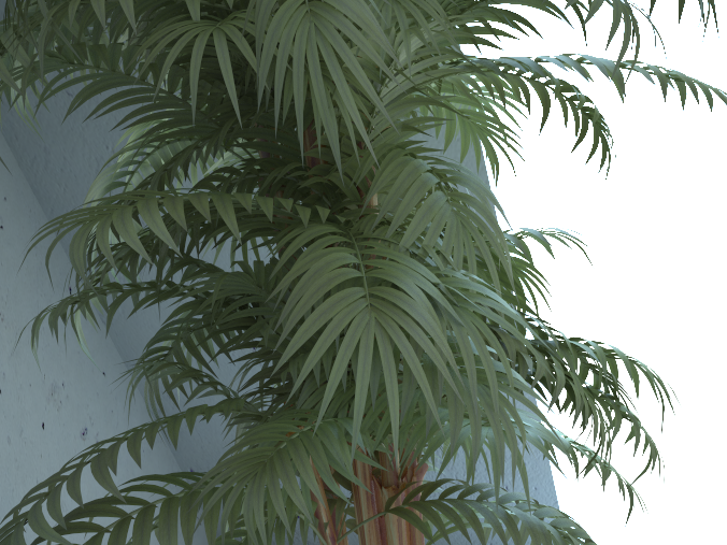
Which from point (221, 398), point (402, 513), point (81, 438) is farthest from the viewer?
point (221, 398)

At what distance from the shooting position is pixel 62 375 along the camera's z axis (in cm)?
241

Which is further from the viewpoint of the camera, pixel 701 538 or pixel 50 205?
pixel 701 538

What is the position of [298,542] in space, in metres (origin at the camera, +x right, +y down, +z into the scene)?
(-0.21, 0.87, 3.07)

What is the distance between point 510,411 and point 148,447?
214cm

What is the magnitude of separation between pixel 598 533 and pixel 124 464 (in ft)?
5.32

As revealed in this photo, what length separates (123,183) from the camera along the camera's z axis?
140 cm

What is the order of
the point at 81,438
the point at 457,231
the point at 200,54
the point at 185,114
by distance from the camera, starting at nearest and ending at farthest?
1. the point at 200,54
2. the point at 457,231
3. the point at 185,114
4. the point at 81,438

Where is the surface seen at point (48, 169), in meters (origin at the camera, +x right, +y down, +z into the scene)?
(-0.77, -0.25, 2.34)

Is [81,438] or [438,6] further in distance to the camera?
[81,438]

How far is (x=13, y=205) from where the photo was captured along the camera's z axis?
7.58 ft

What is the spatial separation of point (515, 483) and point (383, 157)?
188 centimetres

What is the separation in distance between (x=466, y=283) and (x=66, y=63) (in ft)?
1.68

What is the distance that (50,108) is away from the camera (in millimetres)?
2240

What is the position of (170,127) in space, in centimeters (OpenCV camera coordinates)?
(-25, -19, 124)

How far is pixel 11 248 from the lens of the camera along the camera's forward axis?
7.48 feet

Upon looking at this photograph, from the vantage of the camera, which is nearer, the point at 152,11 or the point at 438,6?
the point at 438,6

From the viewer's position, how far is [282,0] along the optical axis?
1005 millimetres

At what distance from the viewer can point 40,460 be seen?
2279 millimetres

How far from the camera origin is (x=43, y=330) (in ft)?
7.74

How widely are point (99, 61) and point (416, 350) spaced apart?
0.54 m

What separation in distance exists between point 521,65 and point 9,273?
4.81 feet

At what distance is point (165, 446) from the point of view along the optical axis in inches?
113
